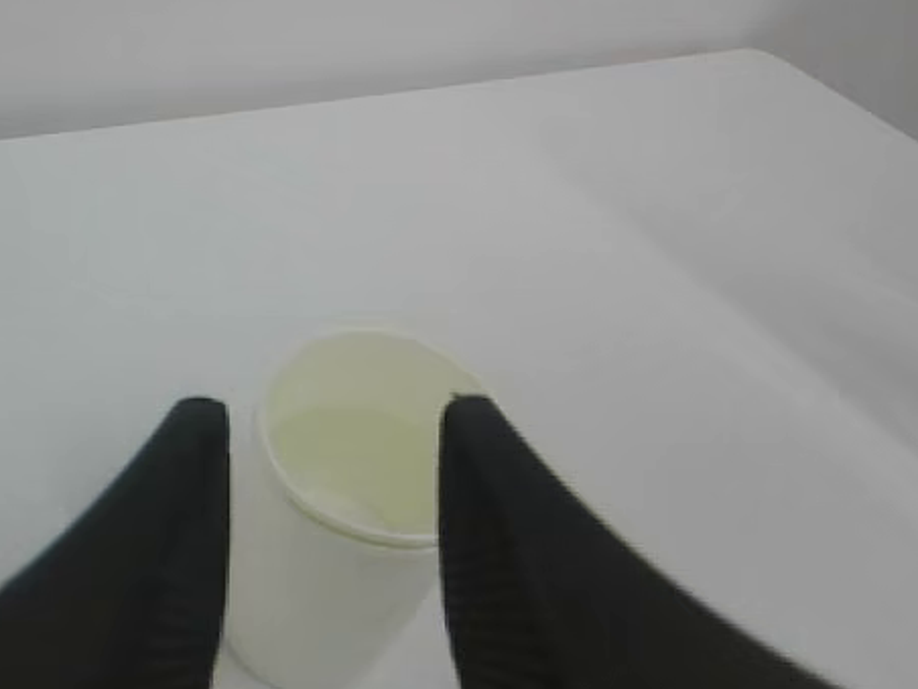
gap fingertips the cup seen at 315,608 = 15.6 cm
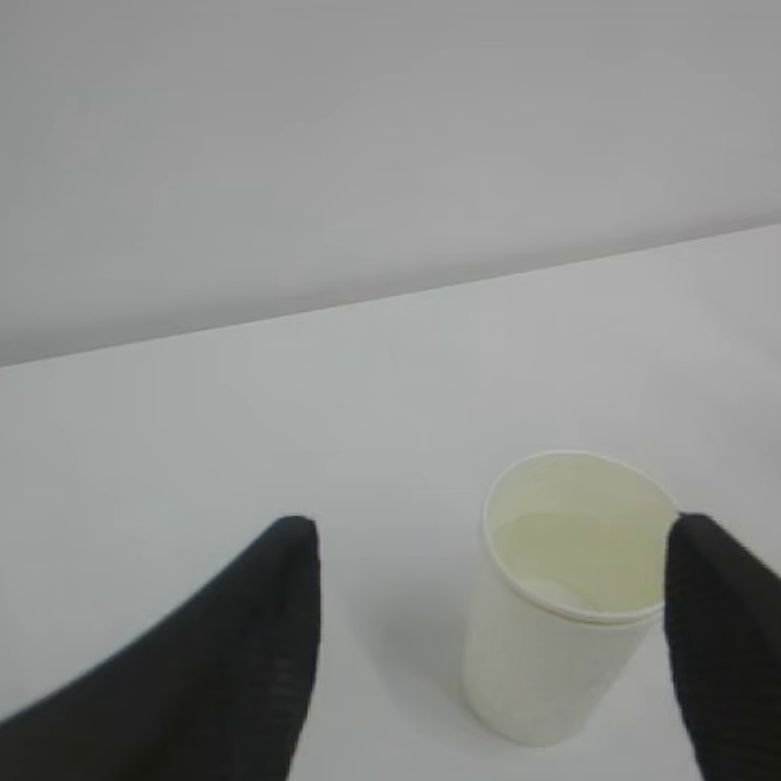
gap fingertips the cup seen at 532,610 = 12.7 cm
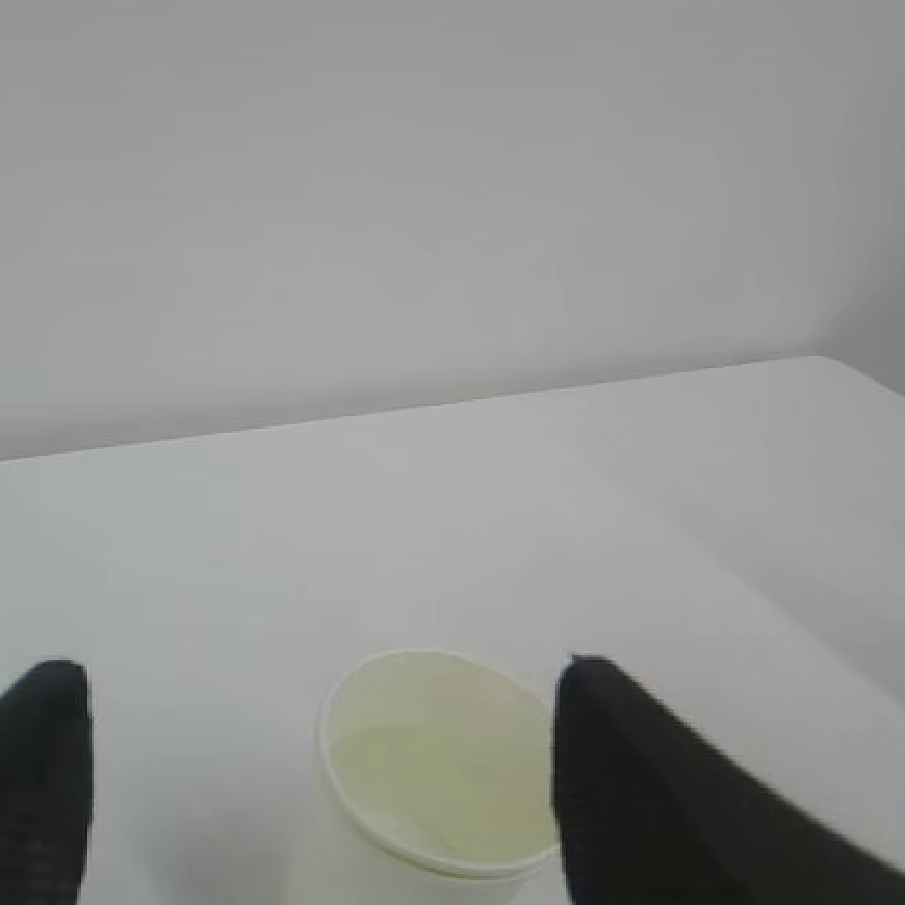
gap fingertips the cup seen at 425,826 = 22.4 cm
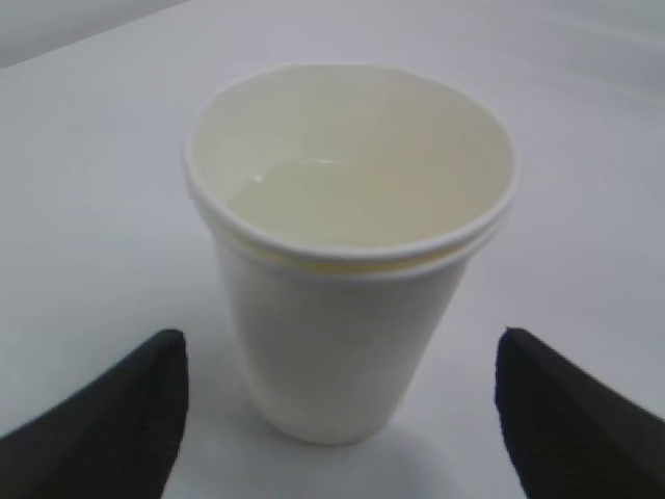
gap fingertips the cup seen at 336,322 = 2.4 cm
